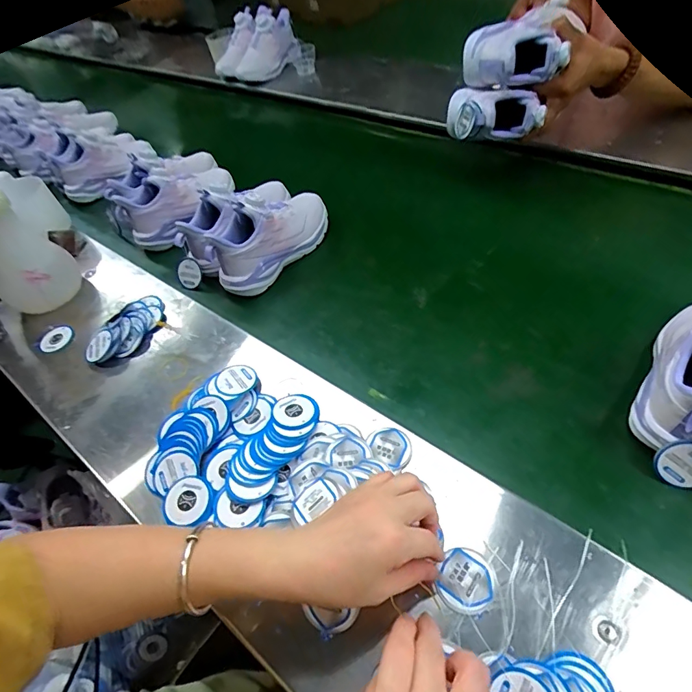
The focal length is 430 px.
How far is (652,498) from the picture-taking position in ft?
1.309

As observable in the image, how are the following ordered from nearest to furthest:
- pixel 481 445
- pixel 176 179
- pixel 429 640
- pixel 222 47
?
1. pixel 429 640
2. pixel 481 445
3. pixel 176 179
4. pixel 222 47

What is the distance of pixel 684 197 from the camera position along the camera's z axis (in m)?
0.618

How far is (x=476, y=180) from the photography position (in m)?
0.743

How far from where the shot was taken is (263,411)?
0.481 m

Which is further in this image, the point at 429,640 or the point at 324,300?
the point at 324,300

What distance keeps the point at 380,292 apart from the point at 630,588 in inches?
15.69

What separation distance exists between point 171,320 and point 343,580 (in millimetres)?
433

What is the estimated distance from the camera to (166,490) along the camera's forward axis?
1.428 feet

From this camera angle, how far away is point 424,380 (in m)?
0.503

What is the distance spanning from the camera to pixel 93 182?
0.778 metres

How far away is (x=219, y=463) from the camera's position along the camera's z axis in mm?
446

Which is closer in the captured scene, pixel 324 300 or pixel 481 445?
pixel 481 445

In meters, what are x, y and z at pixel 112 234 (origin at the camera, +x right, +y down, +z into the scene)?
(-0.425, -0.203, 0.780)

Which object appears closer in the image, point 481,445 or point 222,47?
point 481,445

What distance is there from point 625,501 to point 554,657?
6.43 inches

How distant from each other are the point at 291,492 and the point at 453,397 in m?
0.207

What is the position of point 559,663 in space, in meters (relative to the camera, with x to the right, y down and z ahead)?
(0.153, 0.228, 0.307)

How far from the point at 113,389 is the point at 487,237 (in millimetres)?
557

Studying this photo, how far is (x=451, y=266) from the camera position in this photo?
1.989 feet

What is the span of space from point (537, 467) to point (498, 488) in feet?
0.188

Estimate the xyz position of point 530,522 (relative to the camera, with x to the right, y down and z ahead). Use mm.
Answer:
(164, 157, 380)

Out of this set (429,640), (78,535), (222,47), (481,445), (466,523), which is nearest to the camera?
(429,640)
